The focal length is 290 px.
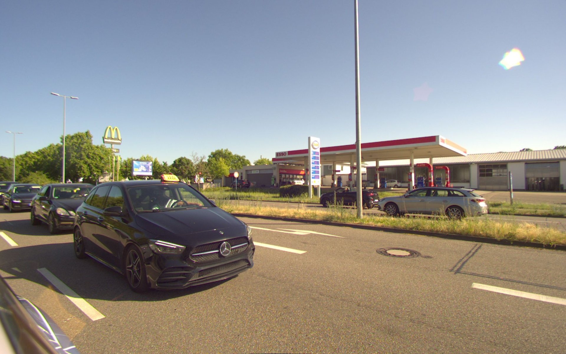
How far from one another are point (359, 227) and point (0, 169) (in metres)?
68.4

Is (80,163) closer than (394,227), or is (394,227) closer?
(394,227)

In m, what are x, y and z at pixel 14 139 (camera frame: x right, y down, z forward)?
(-45.88, -6.24, 51.01)

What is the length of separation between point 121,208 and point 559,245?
871cm

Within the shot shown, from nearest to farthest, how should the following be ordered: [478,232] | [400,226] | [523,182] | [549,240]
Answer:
[549,240]
[478,232]
[400,226]
[523,182]

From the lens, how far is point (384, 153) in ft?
126

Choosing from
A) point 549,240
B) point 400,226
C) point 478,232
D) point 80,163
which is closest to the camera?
point 549,240

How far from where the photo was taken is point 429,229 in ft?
26.2

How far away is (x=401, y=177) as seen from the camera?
5580 centimetres

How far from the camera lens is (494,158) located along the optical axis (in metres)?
49.0

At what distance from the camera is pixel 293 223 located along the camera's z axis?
34.0 ft

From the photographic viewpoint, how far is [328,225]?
380 inches

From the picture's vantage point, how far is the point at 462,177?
49.4m

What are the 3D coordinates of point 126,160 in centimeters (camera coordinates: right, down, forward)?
(-4039, -402, 7821)

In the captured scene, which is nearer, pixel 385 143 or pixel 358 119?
pixel 358 119

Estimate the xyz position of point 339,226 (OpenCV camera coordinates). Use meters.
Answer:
(1.95, 1.58, 9.44)

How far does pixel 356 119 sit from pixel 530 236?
5.43 m

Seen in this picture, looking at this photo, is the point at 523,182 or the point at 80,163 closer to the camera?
the point at 523,182

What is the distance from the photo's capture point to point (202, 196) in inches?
218

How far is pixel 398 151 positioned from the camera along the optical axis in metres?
36.7

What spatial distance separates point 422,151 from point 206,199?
37605mm

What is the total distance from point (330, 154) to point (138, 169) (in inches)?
1403

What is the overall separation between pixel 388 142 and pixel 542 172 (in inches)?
1084
